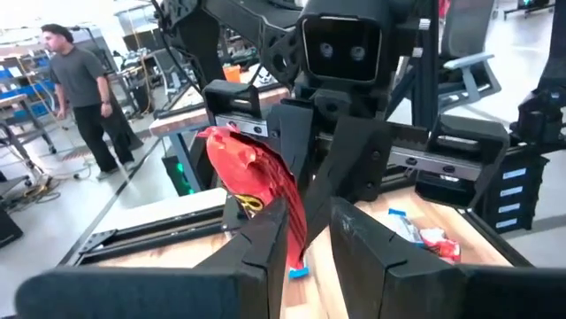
Which object lies further away from the lens, point <553, 119> or point <113, 165>?
=> point <113, 165>
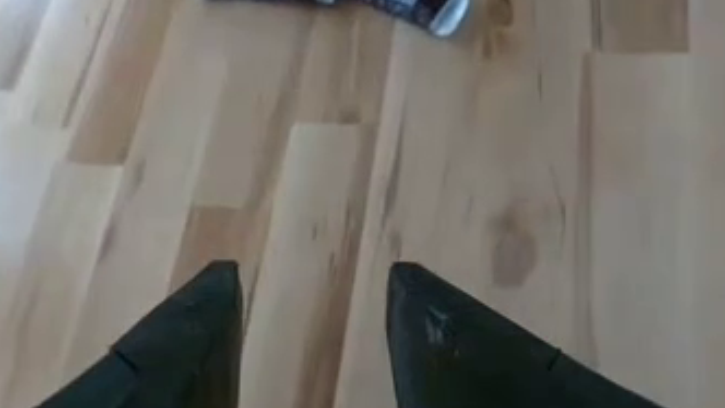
Which object lies further away from the lens, point <302, 103> or point <372, 367>?
=> point <302, 103>
